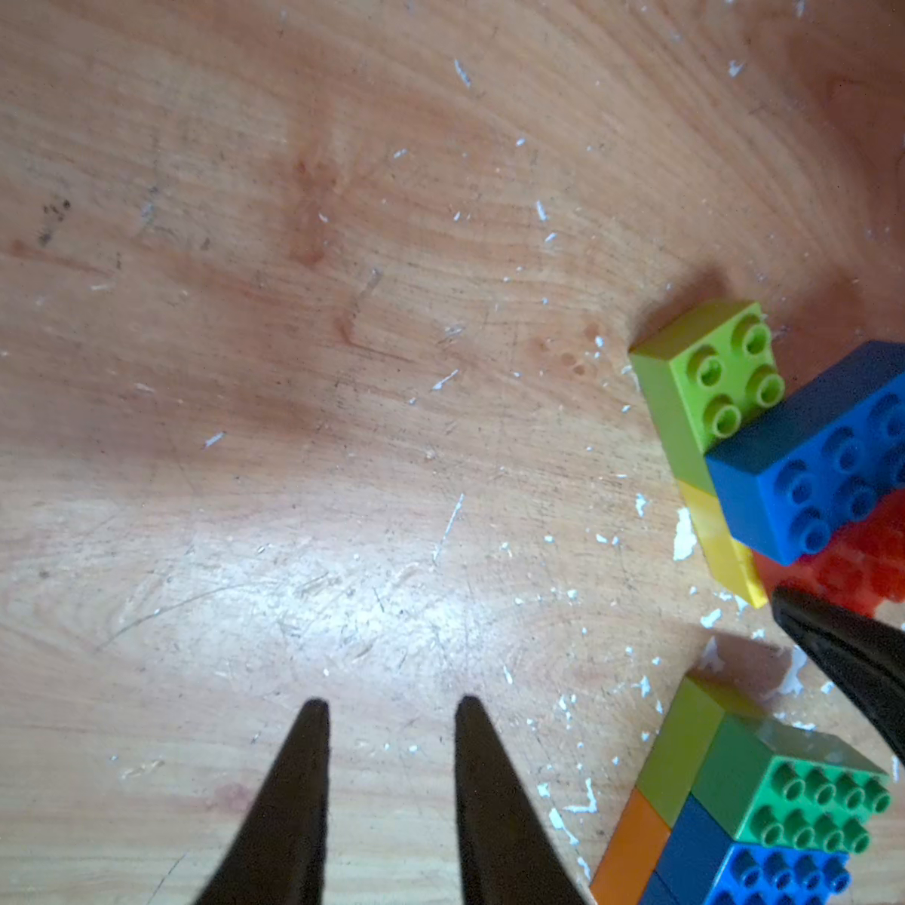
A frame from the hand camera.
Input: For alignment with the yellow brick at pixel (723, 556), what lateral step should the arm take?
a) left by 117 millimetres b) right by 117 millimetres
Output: b
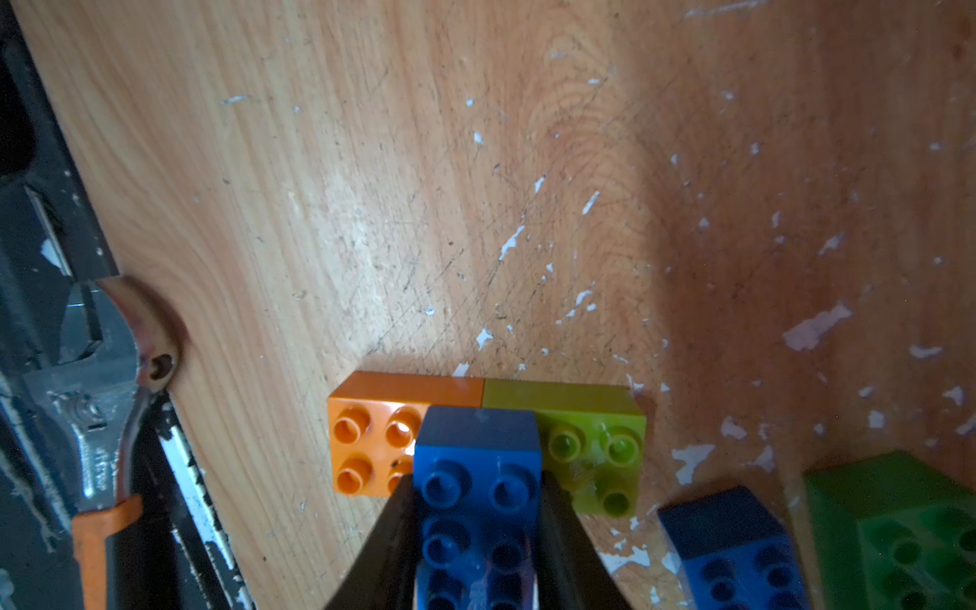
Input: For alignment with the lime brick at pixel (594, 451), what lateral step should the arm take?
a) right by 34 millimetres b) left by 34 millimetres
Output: a
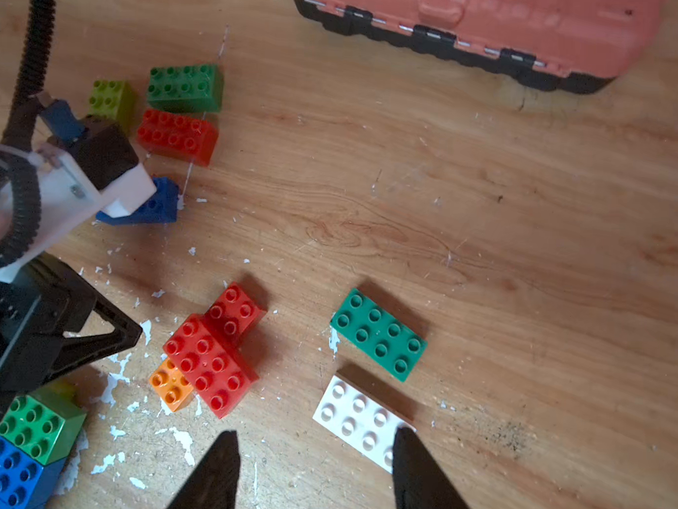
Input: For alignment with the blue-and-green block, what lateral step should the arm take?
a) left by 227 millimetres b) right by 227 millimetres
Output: a
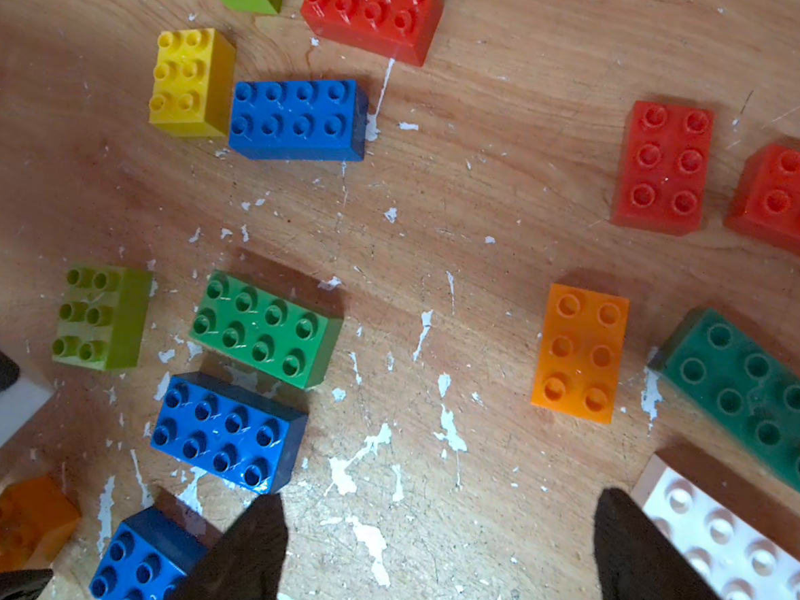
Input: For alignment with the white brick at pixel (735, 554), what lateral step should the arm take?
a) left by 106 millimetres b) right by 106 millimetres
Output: b
